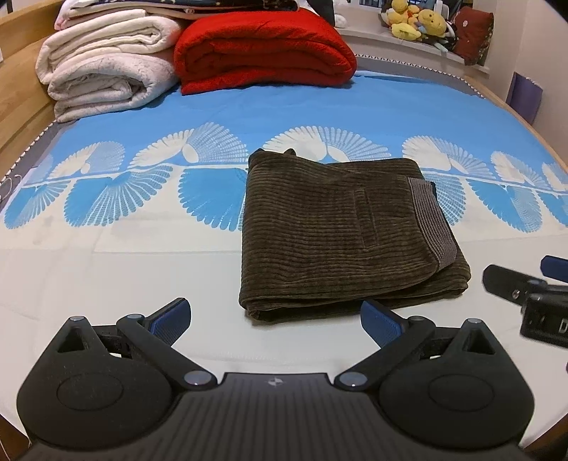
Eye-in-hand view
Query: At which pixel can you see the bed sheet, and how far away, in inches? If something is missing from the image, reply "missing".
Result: [106, 270], 13.8 inches
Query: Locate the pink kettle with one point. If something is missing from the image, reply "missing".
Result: missing
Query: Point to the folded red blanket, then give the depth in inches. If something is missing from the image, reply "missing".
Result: [263, 53], 25.7 inches
